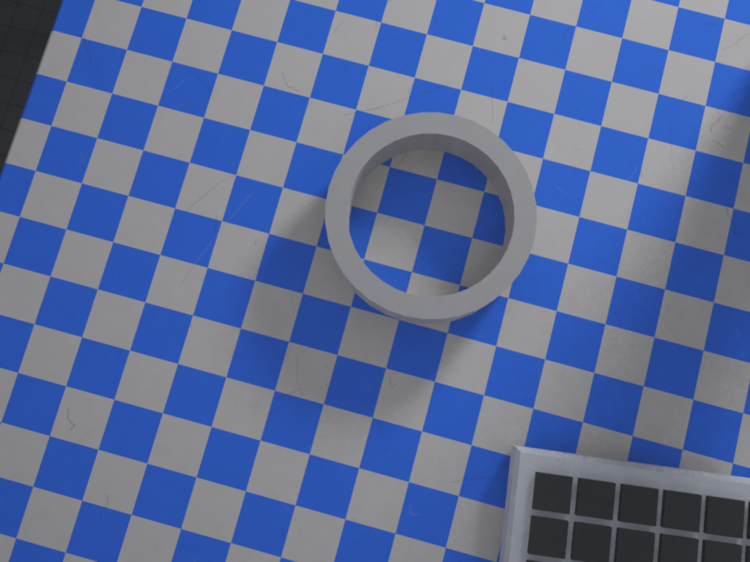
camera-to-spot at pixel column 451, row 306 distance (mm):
333
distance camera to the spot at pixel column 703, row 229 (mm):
363
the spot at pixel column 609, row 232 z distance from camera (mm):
363
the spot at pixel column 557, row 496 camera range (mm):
329
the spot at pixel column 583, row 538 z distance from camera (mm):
326
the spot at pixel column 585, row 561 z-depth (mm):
325
